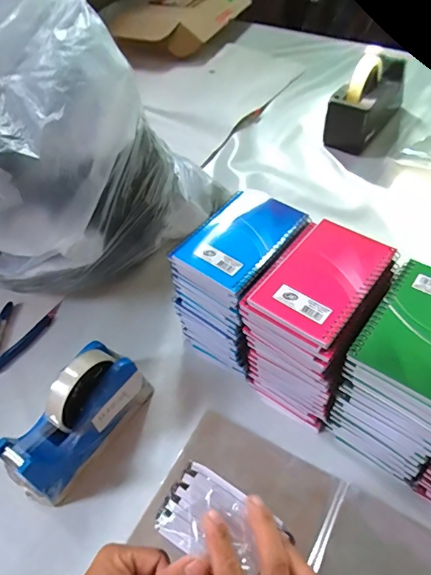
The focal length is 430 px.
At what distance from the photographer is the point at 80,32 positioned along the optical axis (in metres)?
0.426

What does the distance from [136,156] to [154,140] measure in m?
0.041

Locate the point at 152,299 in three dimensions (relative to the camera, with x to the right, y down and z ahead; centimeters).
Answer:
(-9.1, 1.7, 62.1)

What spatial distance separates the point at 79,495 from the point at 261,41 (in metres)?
1.050

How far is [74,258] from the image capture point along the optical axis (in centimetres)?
50.2

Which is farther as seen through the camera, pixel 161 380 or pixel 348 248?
pixel 161 380

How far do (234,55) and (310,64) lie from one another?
17.7cm

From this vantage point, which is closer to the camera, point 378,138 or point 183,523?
point 183,523

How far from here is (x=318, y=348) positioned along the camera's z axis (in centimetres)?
36.3

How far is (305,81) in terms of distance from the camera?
3.141 ft

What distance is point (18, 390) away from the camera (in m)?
0.550

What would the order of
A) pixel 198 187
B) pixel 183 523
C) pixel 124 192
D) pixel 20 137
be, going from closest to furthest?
pixel 183 523 → pixel 20 137 → pixel 124 192 → pixel 198 187

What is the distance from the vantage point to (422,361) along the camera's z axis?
0.352 m

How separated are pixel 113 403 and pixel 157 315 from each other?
0.535ft

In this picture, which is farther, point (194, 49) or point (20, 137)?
point (194, 49)

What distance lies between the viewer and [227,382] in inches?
20.60

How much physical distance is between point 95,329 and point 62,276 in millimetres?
106

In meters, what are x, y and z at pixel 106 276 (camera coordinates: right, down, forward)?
(-0.152, -0.015, 0.607)

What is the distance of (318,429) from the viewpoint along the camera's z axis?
0.486 metres

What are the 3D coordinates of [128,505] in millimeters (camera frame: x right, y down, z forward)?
(-91, 227, 453)

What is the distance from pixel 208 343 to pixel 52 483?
0.741 feet

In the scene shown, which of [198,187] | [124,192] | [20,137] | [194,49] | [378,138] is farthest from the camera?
[194,49]

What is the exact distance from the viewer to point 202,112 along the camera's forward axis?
2.886ft
